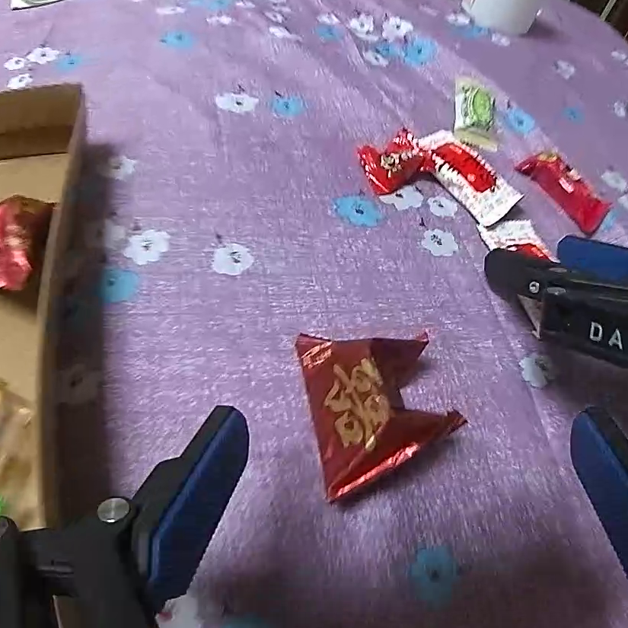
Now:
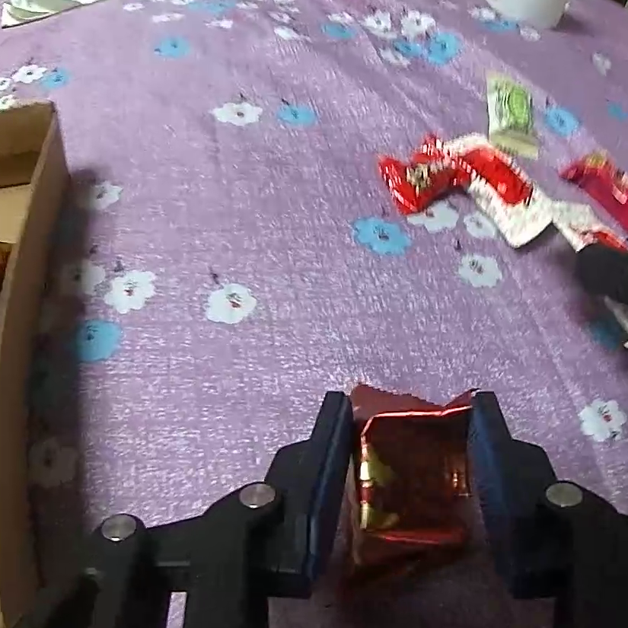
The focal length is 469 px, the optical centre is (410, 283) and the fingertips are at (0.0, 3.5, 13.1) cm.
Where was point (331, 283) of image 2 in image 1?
[315, 246]
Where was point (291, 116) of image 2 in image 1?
[283, 107]
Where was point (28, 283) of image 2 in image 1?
[64, 235]
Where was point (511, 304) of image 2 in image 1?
[464, 271]
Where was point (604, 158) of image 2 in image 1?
[554, 155]
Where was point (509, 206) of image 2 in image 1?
[478, 192]
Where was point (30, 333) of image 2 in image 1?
[61, 277]
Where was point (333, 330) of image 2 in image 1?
[316, 284]
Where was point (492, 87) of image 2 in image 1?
[460, 88]
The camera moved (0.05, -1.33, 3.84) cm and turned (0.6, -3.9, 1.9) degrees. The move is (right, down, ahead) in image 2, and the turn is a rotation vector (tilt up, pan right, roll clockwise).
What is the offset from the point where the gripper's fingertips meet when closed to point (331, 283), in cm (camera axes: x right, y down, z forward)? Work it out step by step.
Match in image 1: (315, 246)
Lens distortion: small
Corrected for the turn = (315, 246) rotated by (-0.6, 3.9, -1.9) degrees = (347, 254)
Disparity in y = 254 - 283 = -29 px
Pixels from centre = 254 - 283 = -29 px
Depth = (focal length * move down - pixels from centre * move ahead) / disparity = (469 * (-1.33) - (-29) * 3.84) / (-29) = (-623.77 - (-111.36)) / (-29) = -512.41 / (-29) = 17.7 cm
Right of the camera = (x - centre x) * depth / focal length = (331 - 410) * 17.7 / 469 = -3.0 cm
Down from the camera = (y - centre y) * depth / focal length = (283 - 283) * 17.7 / 469 = 0.0 cm
Offset = (right, down, depth) - fingertips = (-3.0, 0.0, 17.7) - (0.0, 3.5, 13.1) = (-3.0, -3.5, 4.6) cm
Would closing now pinch that exact spot? no
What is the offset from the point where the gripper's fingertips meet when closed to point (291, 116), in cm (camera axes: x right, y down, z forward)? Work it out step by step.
Match in image 1: (283, 107)
Lens distortion: too large to triangulate
Estimated depth ≈ 23.4 cm
Right of the camera ≈ -6.4 cm
Down from the camera ≈ -8.9 cm
Offset = (right, down, depth) - fingertips = (-6.4, -8.9, 23.4) - (0.0, 3.5, 13.1) = (-6.4, -12.4, 10.3) cm
Would closing now pinch that exact spot? no
